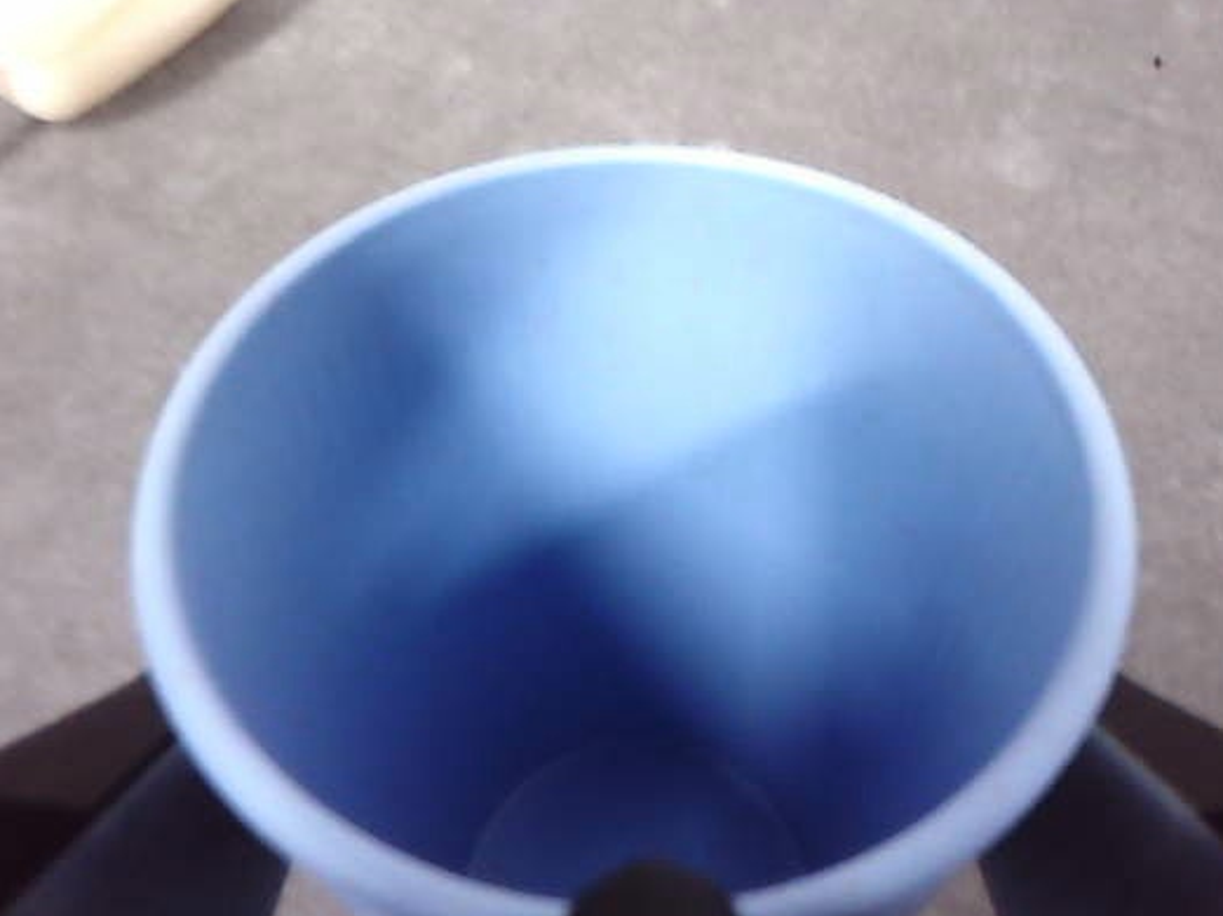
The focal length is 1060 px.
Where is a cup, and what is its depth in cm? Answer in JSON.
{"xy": [644, 531], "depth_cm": 13.5}
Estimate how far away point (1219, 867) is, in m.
0.068
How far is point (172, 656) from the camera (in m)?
0.070
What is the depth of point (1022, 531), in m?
0.089
